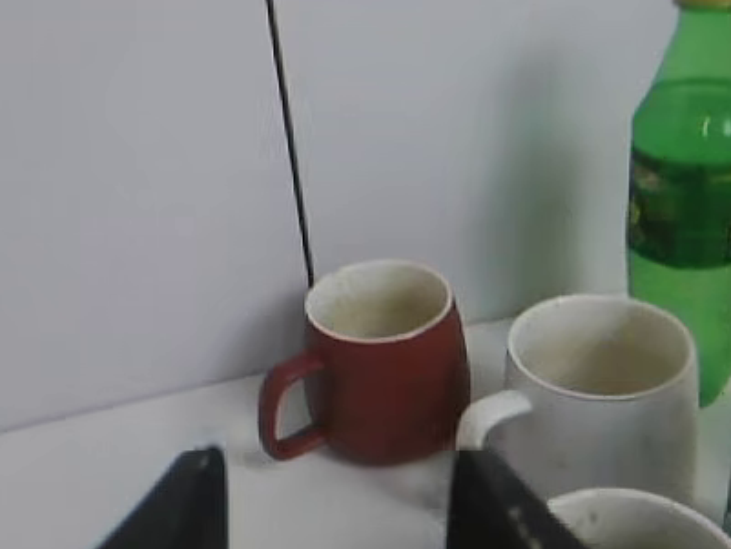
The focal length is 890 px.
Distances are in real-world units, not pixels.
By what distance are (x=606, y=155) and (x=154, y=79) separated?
27.6 cm

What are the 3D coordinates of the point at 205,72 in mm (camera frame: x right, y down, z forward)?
(-84, -106, 465)

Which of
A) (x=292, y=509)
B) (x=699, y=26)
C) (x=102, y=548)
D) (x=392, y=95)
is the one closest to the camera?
(x=102, y=548)

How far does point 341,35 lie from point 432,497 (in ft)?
0.801

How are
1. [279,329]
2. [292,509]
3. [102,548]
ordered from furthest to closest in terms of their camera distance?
[279,329], [292,509], [102,548]

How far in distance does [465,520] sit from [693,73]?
1.218ft

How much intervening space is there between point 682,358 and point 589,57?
19.5 cm

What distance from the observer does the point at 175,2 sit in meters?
0.443

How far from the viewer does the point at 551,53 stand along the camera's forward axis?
1.686 feet

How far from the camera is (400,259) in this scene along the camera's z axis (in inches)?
19.78

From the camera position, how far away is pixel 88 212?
0.485m

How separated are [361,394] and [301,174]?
13.5 cm

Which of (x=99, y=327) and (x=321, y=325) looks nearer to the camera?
(x=321, y=325)

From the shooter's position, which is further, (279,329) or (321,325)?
(279,329)

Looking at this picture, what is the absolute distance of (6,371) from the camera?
0.516 m

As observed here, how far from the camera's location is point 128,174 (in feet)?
1.576

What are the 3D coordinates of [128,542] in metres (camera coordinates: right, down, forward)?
(-0.024, 0.027, 0.090)

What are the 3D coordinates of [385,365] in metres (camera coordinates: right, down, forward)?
(0.010, 0.045, 0.443)

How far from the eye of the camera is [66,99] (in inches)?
17.80

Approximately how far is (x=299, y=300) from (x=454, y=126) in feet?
0.456

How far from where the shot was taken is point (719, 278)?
455 millimetres

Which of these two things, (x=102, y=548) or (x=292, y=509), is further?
(x=292, y=509)

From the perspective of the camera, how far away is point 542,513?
0.100 meters
